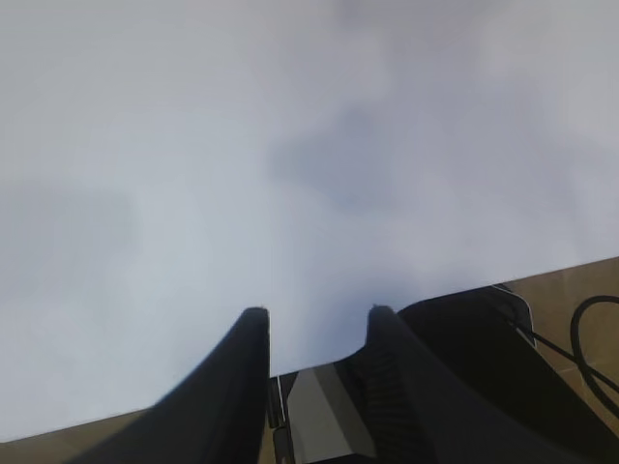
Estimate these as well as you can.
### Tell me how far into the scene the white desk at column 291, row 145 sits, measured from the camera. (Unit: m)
~0.299 m.

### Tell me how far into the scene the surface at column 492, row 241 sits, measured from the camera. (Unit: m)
~0.314 m.

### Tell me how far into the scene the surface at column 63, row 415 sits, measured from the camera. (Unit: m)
~0.279 m.

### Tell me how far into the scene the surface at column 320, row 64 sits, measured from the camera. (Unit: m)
~0.301 m.

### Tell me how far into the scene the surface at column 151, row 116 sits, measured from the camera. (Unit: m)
~0.288 m.

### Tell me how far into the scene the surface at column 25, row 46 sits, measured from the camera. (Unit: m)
~0.278 m.

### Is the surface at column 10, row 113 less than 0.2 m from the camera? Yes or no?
No.

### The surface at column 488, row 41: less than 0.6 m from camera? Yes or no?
Yes.

